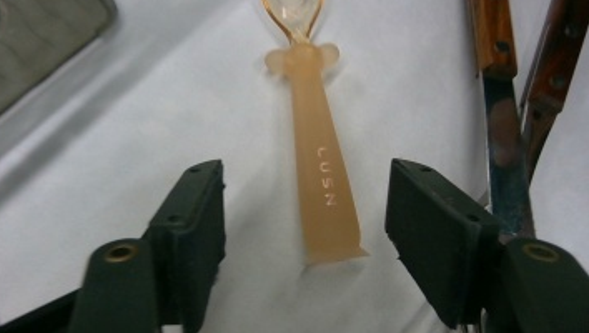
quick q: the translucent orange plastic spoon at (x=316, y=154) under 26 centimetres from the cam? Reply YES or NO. YES.
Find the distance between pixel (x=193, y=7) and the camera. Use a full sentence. Seen from the camera, pixel (x=193, y=7) lies at a depth of 14.3 centimetres.
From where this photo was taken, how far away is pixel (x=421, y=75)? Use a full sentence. Pixel (x=421, y=75) has a depth from the camera of 14.9 centimetres.
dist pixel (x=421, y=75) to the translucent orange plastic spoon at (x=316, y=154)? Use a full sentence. The direct distance between pixel (x=421, y=75) and the translucent orange plastic spoon at (x=316, y=154) works out to 6.4 centimetres.
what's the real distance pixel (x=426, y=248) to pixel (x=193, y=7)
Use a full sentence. Between pixel (x=426, y=248) and pixel (x=193, y=7), the distance is 12.5 centimetres.
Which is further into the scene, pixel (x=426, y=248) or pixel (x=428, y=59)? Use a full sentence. Of the pair pixel (x=426, y=248) and pixel (x=428, y=59), the one farther out is pixel (x=428, y=59).
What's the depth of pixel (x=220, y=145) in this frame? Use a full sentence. Relative to the camera, pixel (x=220, y=145) sits at a depth of 12.9 centimetres.
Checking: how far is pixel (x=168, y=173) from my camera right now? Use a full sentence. Pixel (x=168, y=173) lies at roughly 12.4 centimetres from the camera.
